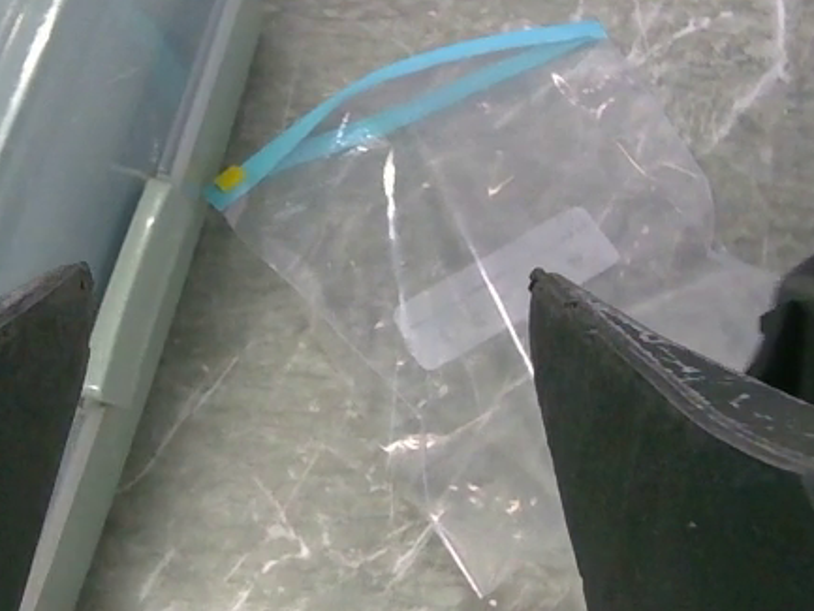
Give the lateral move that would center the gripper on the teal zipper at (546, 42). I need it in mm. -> Something like 124 mm right.
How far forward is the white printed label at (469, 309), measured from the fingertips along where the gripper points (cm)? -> Approximately 14.6 cm.
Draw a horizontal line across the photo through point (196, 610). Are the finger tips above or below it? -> In the photo, the finger tips are above point (196, 610).
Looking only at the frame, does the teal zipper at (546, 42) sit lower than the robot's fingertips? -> No.
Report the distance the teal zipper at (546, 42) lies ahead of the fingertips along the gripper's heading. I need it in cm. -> I'd say 29.2 cm.
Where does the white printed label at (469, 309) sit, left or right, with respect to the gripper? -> Right, no doubt.
